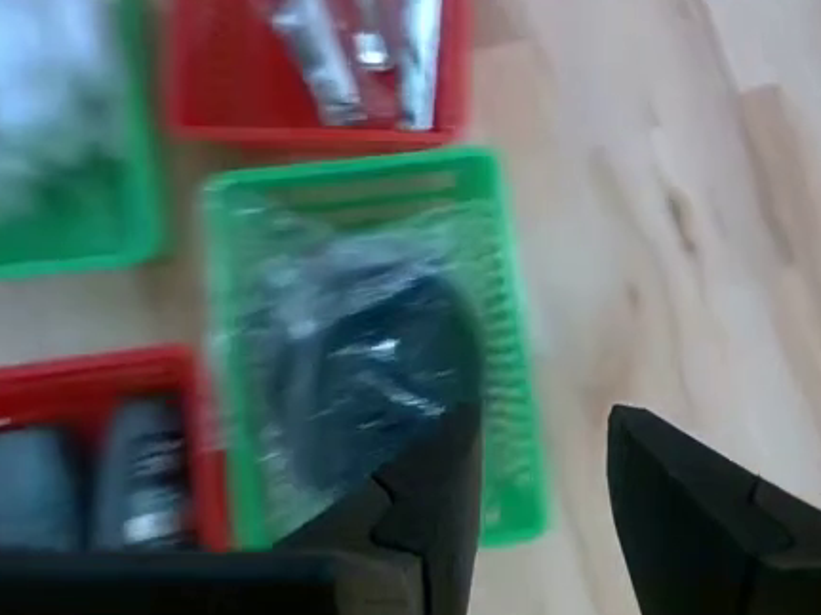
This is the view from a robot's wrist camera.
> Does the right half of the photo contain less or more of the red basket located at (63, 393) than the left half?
Less.
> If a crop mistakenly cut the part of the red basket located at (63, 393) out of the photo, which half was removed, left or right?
Left.
